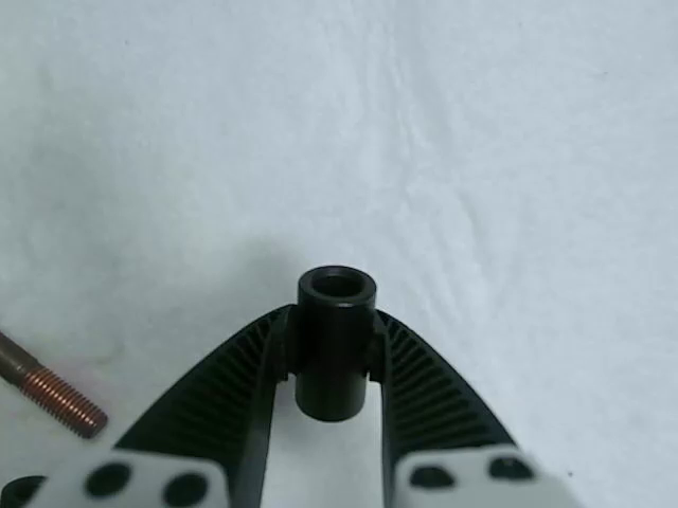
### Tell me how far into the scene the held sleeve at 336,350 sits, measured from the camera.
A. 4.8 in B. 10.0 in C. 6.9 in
A

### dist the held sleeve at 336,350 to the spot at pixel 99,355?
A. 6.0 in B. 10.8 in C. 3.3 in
C

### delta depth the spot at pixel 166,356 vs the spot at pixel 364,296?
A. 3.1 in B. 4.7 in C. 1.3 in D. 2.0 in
C

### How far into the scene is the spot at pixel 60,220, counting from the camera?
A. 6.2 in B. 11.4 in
A

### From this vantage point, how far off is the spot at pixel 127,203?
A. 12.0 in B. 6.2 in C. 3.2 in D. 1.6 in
B

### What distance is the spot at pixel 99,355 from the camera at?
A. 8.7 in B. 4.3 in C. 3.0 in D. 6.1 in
D

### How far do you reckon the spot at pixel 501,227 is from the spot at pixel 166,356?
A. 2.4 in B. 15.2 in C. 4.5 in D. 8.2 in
C

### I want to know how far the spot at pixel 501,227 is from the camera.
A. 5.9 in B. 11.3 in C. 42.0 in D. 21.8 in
A

